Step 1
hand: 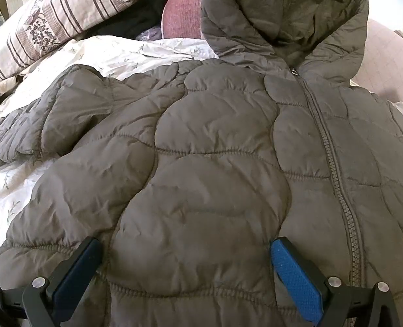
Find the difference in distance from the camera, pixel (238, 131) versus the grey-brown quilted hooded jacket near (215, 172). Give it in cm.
3.3cm
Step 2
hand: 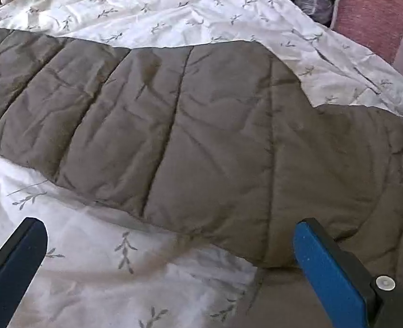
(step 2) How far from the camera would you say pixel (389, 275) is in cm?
16.4cm
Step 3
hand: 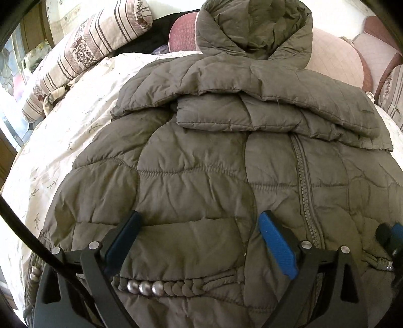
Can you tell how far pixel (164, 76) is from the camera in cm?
16.6cm
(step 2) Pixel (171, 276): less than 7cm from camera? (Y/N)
N
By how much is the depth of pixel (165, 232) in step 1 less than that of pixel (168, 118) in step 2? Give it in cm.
10.9cm
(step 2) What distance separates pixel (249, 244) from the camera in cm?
15.4cm
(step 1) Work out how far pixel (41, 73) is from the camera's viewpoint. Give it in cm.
35.6cm
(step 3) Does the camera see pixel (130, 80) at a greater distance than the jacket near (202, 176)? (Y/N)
Y
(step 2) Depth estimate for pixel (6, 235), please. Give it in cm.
16.0cm
